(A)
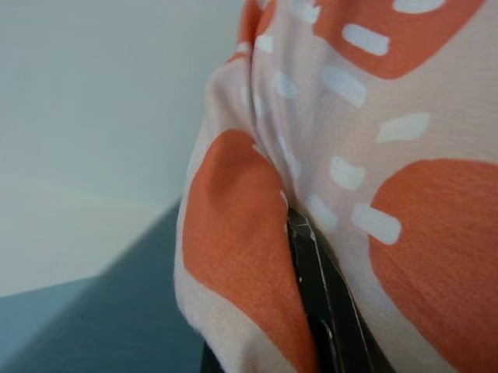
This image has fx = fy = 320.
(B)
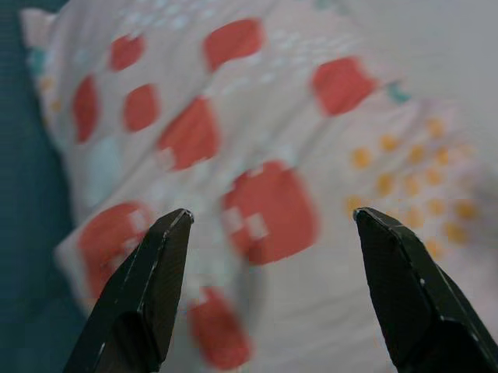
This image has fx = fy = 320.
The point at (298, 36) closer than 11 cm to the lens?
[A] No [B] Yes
[A] No
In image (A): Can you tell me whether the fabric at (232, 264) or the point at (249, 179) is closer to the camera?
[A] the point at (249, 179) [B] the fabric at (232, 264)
[B] the fabric at (232, 264)
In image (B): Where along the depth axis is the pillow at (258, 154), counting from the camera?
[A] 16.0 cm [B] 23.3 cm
[B] 23.3 cm
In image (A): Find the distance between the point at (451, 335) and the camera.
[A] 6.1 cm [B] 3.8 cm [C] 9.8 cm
[A] 6.1 cm
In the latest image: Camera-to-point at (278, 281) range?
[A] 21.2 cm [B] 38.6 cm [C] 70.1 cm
[A] 21.2 cm
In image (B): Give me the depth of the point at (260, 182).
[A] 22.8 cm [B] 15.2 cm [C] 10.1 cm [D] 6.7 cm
[A] 22.8 cm
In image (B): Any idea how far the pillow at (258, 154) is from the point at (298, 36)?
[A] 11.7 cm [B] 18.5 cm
[A] 11.7 cm
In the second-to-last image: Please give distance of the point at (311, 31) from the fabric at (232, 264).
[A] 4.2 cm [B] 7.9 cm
[B] 7.9 cm
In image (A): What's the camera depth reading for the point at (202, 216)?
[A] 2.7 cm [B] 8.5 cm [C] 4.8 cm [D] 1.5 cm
[B] 8.5 cm
